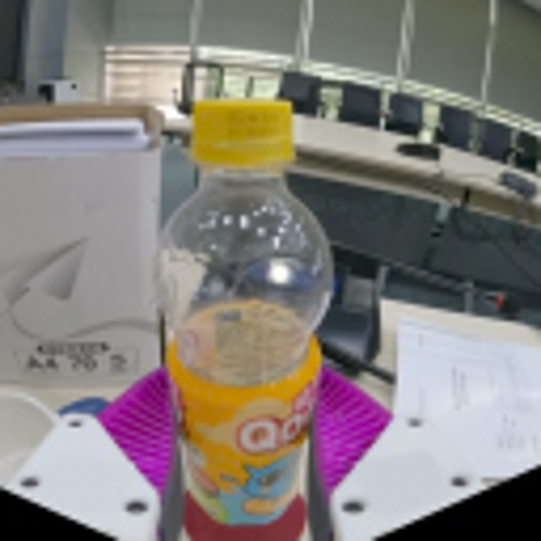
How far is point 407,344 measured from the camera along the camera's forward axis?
1.284 ft

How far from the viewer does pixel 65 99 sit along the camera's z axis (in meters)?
3.11

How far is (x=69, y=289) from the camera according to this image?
233 millimetres

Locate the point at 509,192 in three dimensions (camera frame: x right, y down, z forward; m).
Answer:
(1.026, -0.294, 1.307)

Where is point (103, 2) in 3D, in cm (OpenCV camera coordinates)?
(-213.2, -340.3, 345.3)

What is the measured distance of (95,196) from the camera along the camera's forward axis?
20.5 cm

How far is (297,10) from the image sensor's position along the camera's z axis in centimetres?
385.3

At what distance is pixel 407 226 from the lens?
1.70 metres

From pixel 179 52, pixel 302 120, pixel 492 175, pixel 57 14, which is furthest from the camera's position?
pixel 179 52

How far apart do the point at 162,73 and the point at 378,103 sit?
2.83 m

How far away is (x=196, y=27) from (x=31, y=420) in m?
5.02

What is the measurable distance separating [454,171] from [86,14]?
4.40 m

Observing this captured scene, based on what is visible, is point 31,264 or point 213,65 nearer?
point 31,264

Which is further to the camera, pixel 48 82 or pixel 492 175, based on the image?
pixel 48 82

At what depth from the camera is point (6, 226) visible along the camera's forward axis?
0.19 m

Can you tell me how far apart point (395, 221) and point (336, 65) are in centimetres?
352.2

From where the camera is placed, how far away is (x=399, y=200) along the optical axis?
161.9 cm

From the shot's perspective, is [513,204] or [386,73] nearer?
[513,204]

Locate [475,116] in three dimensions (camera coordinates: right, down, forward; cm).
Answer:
(287.1, -199.9, 418.1)

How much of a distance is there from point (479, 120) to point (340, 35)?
87.82 inches

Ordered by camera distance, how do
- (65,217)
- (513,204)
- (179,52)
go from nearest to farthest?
(65,217), (513,204), (179,52)

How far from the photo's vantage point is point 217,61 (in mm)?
4207

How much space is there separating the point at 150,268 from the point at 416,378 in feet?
0.92
